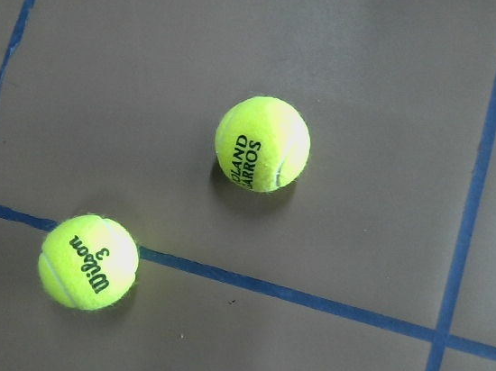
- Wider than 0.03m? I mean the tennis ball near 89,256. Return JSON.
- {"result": true}
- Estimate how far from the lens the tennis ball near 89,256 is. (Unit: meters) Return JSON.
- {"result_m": 0.275}
